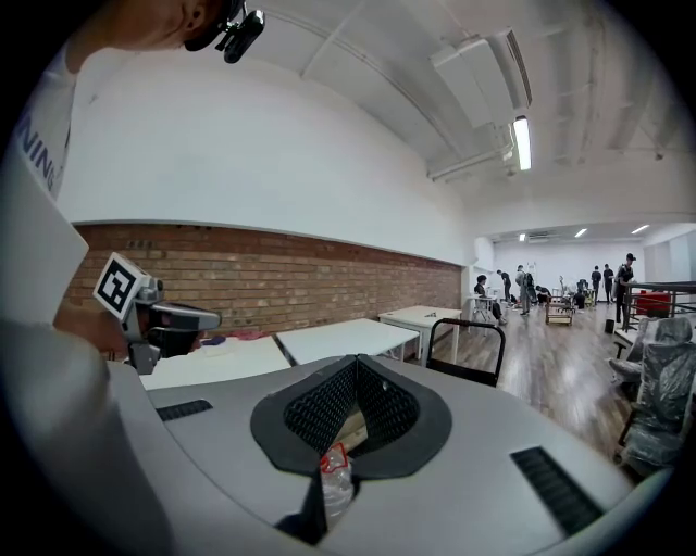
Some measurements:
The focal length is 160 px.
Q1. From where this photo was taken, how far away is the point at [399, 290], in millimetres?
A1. I'd estimate 1896 mm.

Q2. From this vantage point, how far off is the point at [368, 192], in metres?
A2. It's 1.418 m away.

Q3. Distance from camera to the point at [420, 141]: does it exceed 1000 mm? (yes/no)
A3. Yes.

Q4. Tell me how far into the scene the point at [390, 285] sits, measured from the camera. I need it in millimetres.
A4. Its depth is about 1791 mm.

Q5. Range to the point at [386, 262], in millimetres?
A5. Looks like 1756 mm.

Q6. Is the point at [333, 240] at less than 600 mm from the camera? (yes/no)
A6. No.

